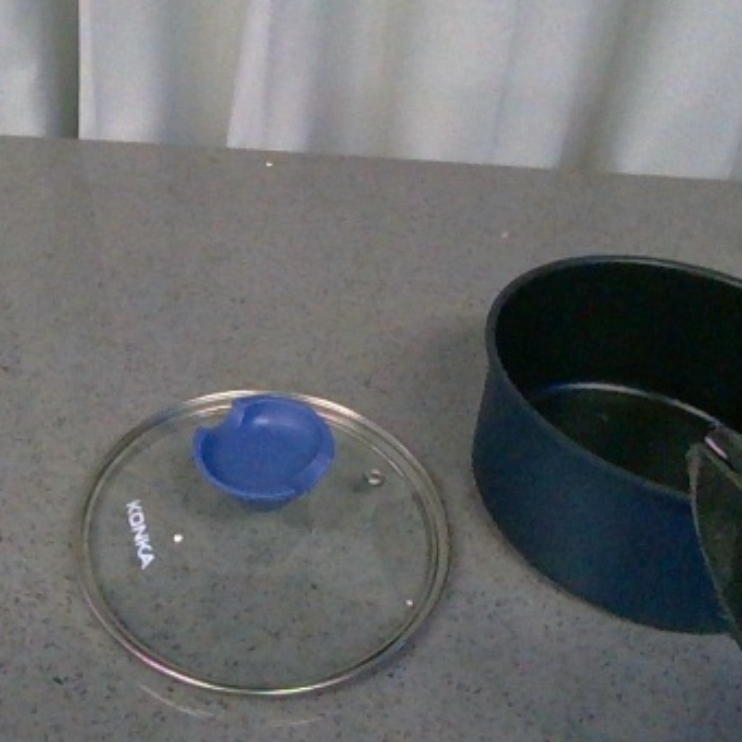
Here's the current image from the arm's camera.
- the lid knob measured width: 5.5cm.
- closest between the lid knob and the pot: The lid knob.
